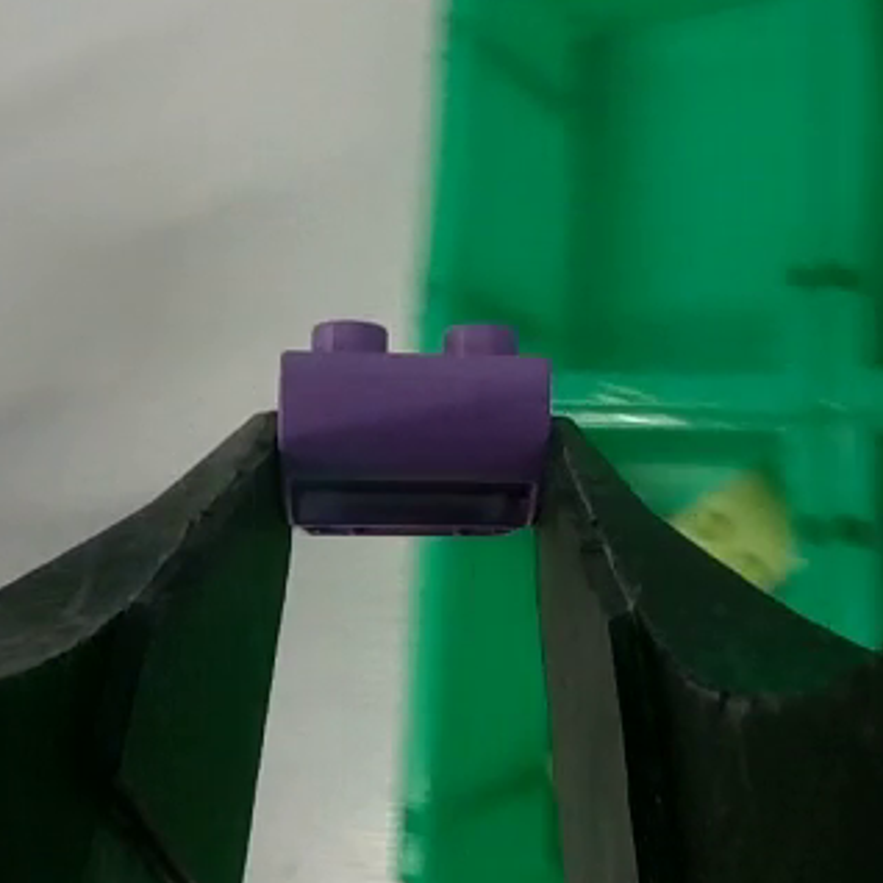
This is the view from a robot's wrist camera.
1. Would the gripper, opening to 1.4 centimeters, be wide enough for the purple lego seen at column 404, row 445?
No.
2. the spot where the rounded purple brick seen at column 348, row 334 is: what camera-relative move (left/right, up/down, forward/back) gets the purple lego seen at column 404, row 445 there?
Left 0.7 centimeters, then up 1.3 centimeters, then forward 0.3 centimeters.
